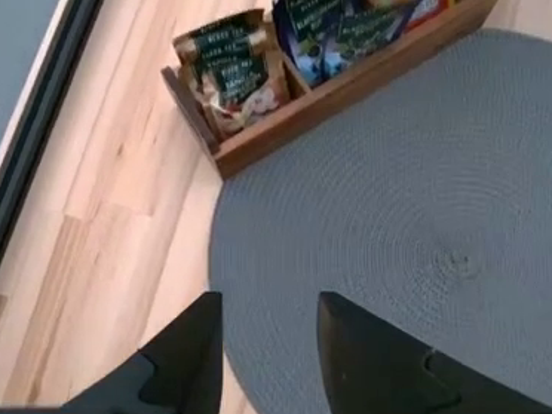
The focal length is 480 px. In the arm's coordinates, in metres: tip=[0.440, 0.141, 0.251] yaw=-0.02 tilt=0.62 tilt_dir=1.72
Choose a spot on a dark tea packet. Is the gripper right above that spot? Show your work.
Dark tea packet: pixel (370, 28)
Where the gripper would land: (286, 348)
Gap right in the image ≈ 0.063 m
Gap up in the image ≈ 0.198 m
Image right, in the arm's axes = (cos(yaw), sin(yaw)) = (cos(-0.02), sin(-0.02)) = (1.000, -0.020)
Image up, in the arm's axes = (-sin(yaw), cos(yaw)) = (0.020, 1.000)
Move = gap right * image right + gap up * image up = 0.063 * (1.000, -0.020) + 0.198 * (0.020, 1.000) = (0.067, 0.197) m
Goal = tip + move = (0.440, 0.141) + (0.067, 0.197) = (0.507, 0.338) m
Distance to move = sqrt(0.067^2 + 0.197^2) = 0.208 m
Lined up (within 0.02 m)? 0.208 >= 0.02, so no
